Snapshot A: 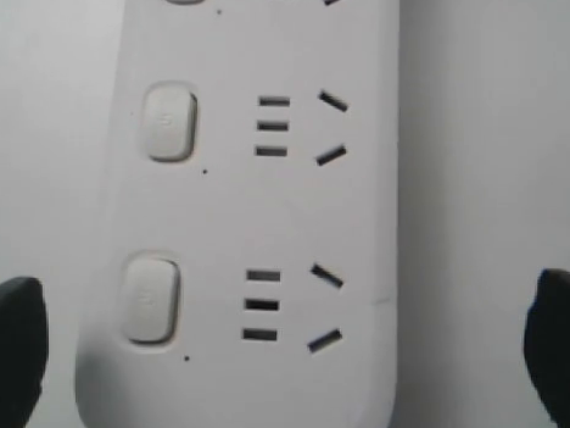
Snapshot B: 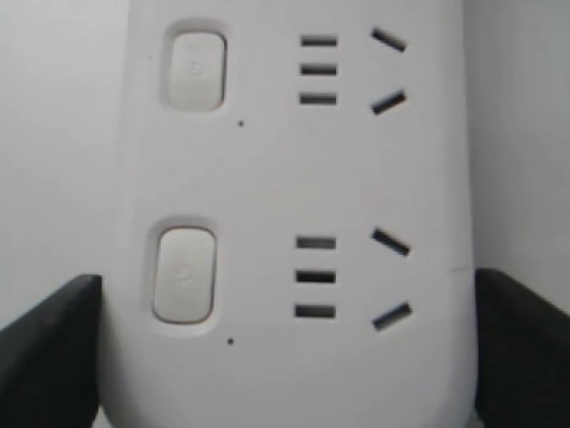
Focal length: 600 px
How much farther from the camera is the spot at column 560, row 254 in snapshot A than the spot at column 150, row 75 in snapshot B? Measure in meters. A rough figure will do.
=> 0.05 m
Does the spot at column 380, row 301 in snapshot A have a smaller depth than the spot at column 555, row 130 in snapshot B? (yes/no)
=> Yes
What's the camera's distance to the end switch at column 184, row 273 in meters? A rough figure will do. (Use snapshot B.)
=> 0.10 m
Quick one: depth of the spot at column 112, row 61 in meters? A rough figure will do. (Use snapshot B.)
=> 0.15 m
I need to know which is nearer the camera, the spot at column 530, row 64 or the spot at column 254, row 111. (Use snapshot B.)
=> The spot at column 254, row 111
